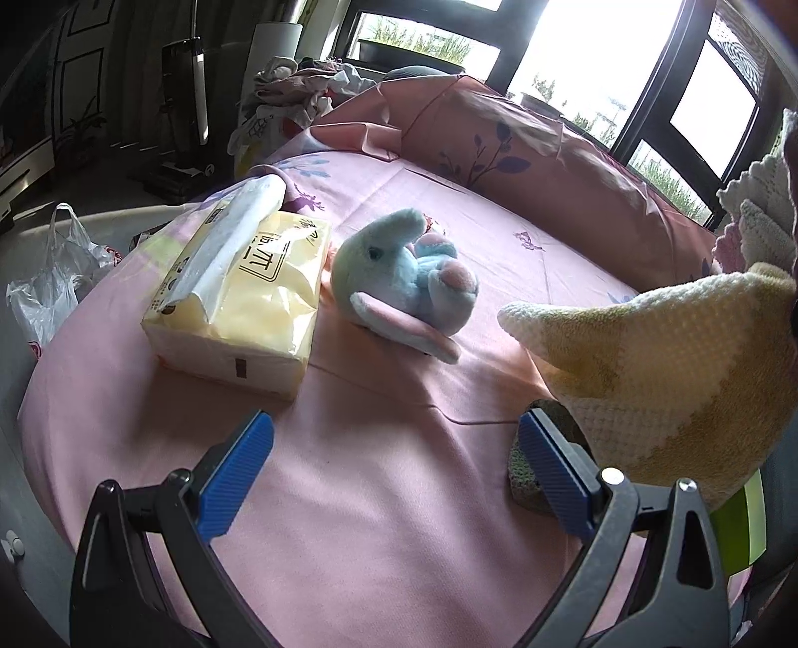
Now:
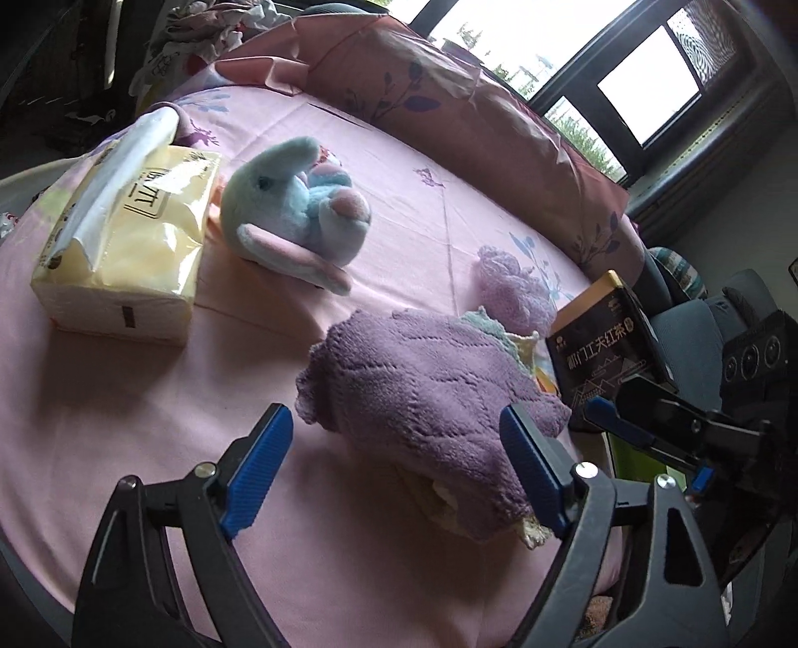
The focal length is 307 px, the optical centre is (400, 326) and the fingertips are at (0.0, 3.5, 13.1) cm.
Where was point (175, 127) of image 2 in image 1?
[283, 194]
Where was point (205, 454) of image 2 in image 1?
[302, 501]
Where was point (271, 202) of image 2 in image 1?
[381, 272]
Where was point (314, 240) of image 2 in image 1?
[424, 310]
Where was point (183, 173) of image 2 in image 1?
[294, 239]
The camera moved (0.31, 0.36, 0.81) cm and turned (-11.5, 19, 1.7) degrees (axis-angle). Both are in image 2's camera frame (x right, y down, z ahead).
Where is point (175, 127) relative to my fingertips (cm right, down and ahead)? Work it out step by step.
Same point in image 1: (283, 194)
Lens distortion: too large to triangulate
Depth ≈ 11.9 cm
Right of the camera ≈ -13.8 cm
Down from the camera ≈ -12.2 cm
Offset = (right, down, depth) − fingertips = (-13.8, -12.2, 11.9) − (0.0, 3.5, 13.1) = (-13.8, -15.7, -1.2) cm
Between the fingers? no
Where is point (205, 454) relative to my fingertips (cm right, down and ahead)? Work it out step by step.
Same point in image 1: (302, 501)
Lens distortion: too large to triangulate
Depth ≈ 11.5 cm
Right of the camera ≈ -9.3 cm
Down from the camera ≈ 6.1 cm
Offset = (right, down, depth) − fingertips = (-9.3, 6.1, 11.5) − (0.0, 3.5, 13.1) = (-9.3, 2.6, -1.6) cm
Between the fingers? no
